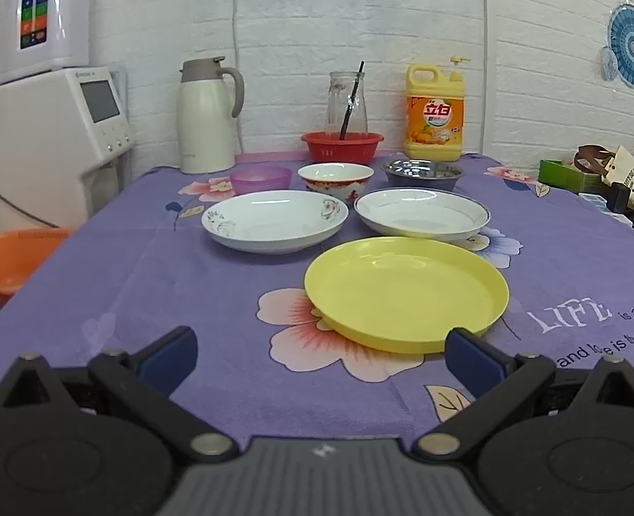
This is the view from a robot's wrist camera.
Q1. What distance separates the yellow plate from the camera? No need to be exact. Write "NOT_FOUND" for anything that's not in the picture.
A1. 35 cm.

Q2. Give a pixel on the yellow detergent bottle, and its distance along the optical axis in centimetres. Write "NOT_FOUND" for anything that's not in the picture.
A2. <435, 113>, 85 cm

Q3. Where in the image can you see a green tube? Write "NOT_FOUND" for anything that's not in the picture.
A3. NOT_FOUND

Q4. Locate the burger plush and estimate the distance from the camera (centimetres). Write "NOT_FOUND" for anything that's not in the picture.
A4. NOT_FOUND

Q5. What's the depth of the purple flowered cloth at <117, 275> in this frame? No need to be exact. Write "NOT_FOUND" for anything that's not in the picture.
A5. 39 cm.

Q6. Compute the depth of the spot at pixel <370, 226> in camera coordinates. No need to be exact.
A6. 46 cm.

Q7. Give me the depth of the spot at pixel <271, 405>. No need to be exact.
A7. 23 cm.

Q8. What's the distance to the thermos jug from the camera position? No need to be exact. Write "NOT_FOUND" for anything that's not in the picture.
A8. 77 cm.

